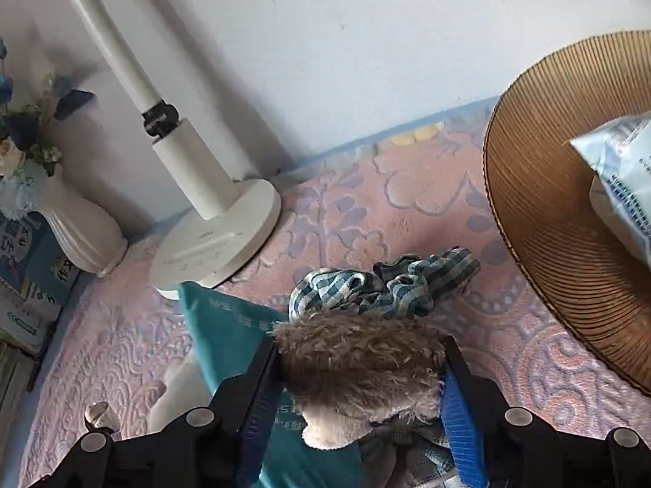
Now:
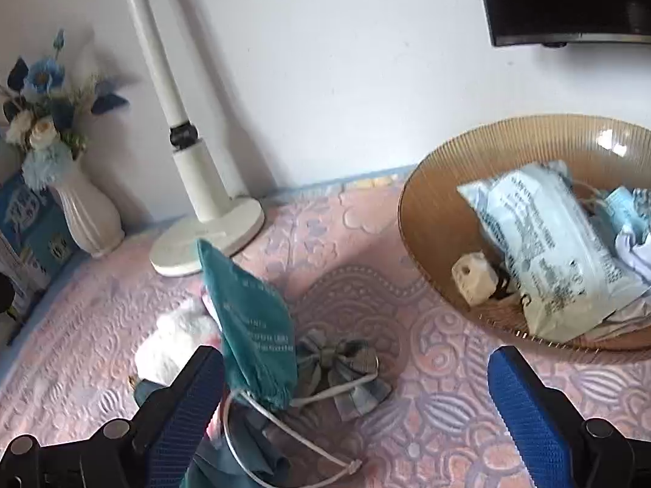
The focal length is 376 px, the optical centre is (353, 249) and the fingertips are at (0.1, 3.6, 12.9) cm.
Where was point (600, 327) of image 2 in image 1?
out of view
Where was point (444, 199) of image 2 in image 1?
[537, 159]
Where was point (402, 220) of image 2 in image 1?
[492, 201]
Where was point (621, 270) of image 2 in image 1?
out of view
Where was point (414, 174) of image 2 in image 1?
[492, 128]
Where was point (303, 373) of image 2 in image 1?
[371, 458]
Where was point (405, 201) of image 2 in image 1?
[490, 172]
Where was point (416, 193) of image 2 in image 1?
[499, 156]
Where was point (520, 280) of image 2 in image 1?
out of view
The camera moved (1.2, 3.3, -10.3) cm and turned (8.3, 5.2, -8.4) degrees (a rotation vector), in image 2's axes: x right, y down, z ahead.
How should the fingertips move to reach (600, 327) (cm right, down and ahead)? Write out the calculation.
Same point in image 1: out of view, so can't triangulate
Estimated depth: about 18.8 cm
Right of the camera: about 14.9 cm
Down from the camera: about 4.7 cm
From the fingertips = (right, down, depth) - fingertips = (14.9, 4.7, 18.8) - (0.1, 3.6, 12.9) = (14.8, 1.1, 5.9) cm
Between the fingers? no
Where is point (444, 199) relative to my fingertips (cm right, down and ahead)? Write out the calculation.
Same point in image 1: (537, 159)
Lens distortion: too large to triangulate
Estimated depth: about 30.1 cm
Right of the camera: about 7.4 cm
Down from the camera: about -4.1 cm
From the fingertips = (right, down, depth) - fingertips = (7.4, -4.1, 30.1) - (0.1, 3.6, 12.9) = (7.3, -7.7, 17.2) cm
Between the fingers? no
